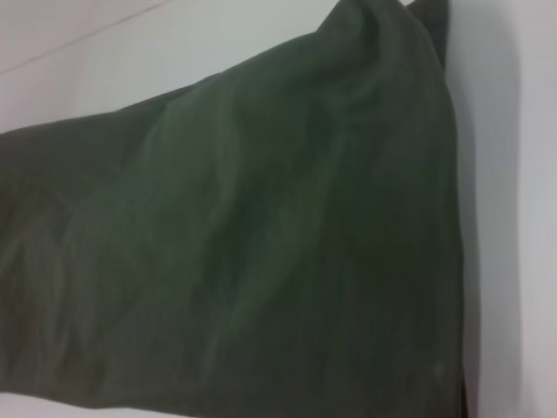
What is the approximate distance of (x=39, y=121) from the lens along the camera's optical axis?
1.657 ft

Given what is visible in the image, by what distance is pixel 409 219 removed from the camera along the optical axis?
0.26m

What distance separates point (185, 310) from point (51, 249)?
0.15 meters

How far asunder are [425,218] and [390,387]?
80 millimetres

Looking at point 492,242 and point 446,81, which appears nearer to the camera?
point 492,242

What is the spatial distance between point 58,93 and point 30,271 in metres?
0.19

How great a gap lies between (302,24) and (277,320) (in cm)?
20.2

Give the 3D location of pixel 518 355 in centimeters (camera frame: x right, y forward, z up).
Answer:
(9.5, 21.5, -5.8)

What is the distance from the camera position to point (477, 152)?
0.26 m

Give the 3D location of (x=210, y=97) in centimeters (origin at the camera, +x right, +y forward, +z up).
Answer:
(-4.5, 32.4, 7.0)

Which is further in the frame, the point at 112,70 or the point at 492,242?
the point at 112,70

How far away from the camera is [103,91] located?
0.46m

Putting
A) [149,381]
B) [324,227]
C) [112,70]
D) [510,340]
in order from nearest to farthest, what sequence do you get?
[510,340] < [324,227] < [149,381] < [112,70]

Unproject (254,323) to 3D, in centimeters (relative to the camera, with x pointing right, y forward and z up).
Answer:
(-1.5, 26.8, -5.7)

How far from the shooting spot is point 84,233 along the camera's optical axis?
0.37 meters

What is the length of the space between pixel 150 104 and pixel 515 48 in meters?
0.26

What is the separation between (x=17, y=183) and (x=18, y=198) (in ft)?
0.07

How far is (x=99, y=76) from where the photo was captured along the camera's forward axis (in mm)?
476

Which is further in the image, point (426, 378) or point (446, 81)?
point (446, 81)

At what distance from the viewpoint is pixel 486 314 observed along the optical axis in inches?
8.94

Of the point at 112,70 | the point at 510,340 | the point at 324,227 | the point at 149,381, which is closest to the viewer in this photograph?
the point at 510,340

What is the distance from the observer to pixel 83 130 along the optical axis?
1.435 feet

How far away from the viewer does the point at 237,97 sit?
301 millimetres
